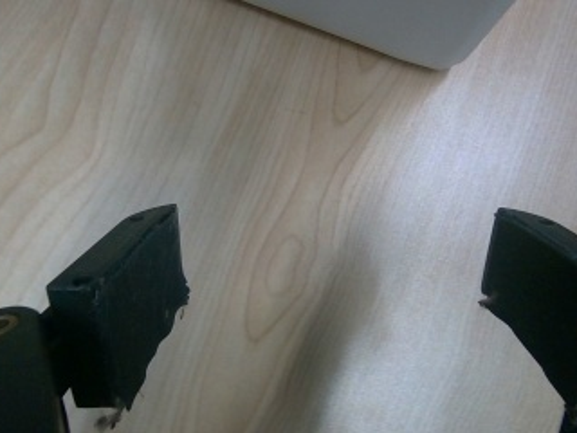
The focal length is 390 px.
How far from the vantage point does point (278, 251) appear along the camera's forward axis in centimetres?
16.2

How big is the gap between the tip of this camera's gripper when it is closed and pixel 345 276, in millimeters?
51

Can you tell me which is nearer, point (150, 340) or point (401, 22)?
point (150, 340)

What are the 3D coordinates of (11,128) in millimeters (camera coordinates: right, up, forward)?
(-121, 38, 173)

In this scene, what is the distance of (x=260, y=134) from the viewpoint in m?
0.172

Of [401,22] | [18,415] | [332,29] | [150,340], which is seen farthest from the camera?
[332,29]

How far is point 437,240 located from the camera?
0.162 meters

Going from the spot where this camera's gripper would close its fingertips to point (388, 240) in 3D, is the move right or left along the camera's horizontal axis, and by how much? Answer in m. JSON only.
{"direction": "right", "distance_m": 0.030}

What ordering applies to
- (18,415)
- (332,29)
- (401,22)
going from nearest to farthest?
(18,415), (401,22), (332,29)

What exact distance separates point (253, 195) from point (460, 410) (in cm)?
11.9

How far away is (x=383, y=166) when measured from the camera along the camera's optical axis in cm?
16.9

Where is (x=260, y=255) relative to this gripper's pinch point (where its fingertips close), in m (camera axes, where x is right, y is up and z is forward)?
(-0.024, -0.008, 0.049)

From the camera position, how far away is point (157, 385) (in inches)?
6.02

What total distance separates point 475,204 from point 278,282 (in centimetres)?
9.0

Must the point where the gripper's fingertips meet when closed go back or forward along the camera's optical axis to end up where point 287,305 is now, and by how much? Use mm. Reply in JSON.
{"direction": "forward", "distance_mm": 45}

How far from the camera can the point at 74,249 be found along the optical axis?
0.536ft

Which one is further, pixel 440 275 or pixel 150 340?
pixel 440 275

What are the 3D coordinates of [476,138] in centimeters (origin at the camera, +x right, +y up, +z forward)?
(8.4, 3.5, 17.1)

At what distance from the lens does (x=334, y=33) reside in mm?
173

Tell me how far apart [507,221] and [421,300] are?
3.04 inches

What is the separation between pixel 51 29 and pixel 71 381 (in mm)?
177

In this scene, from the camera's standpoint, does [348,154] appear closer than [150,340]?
No

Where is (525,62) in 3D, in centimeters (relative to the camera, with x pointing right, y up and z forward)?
(11.1, 7.2, 17.9)

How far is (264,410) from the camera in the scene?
151 mm

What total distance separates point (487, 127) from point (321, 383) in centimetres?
13.1

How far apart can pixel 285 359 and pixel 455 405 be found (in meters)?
0.068

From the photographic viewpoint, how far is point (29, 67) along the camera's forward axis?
0.586 feet
